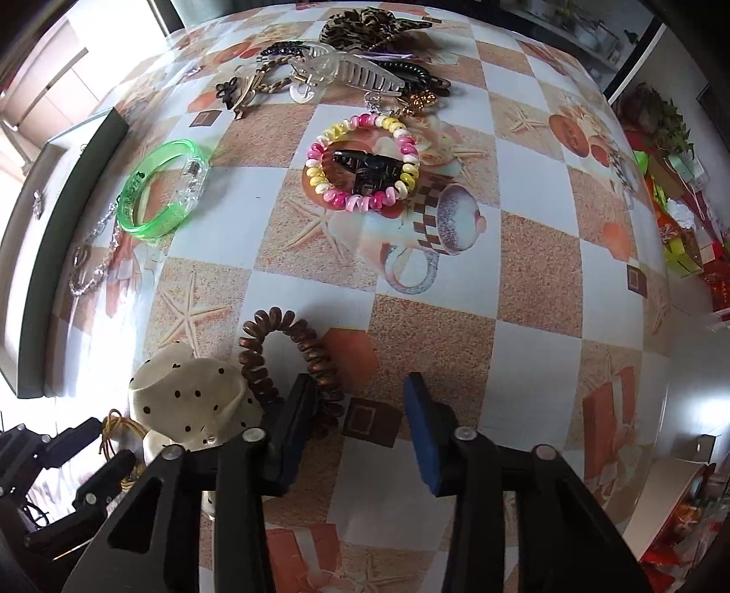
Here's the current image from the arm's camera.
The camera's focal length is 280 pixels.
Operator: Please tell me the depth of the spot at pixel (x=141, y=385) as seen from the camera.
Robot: Maybe 2.8 inches.
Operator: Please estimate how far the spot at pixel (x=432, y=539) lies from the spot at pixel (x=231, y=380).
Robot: That's roughly 5.2 inches.
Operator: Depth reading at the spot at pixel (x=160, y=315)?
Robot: The depth is 5.3 inches.
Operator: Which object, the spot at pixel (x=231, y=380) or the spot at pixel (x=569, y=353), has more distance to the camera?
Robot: My answer is the spot at pixel (x=569, y=353).
